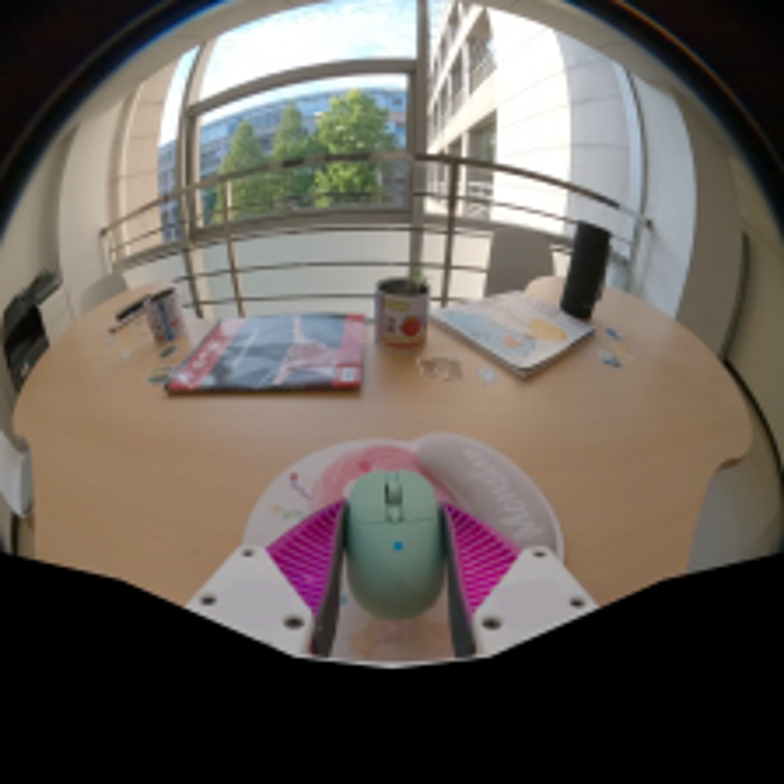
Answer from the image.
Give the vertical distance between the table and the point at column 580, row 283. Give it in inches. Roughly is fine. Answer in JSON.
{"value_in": 3}
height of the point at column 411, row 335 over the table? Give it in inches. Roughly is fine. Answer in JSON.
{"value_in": 1}
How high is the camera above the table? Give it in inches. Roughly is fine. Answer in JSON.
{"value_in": 9}
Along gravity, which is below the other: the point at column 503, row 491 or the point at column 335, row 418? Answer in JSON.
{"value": "point at column 335, row 418"}
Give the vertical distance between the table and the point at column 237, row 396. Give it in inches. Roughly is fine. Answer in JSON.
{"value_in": 0}
